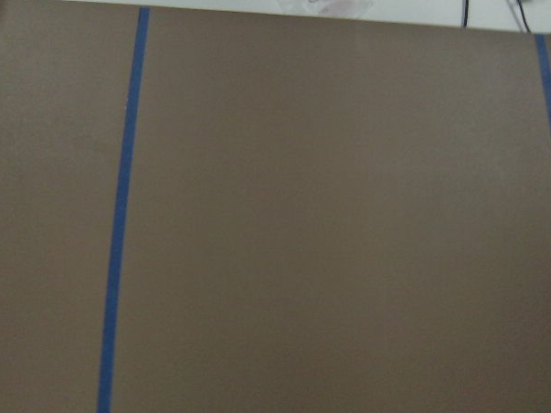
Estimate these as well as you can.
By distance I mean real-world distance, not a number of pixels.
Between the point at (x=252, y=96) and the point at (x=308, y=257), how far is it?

I get 157 millimetres.

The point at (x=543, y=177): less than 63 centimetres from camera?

Yep.

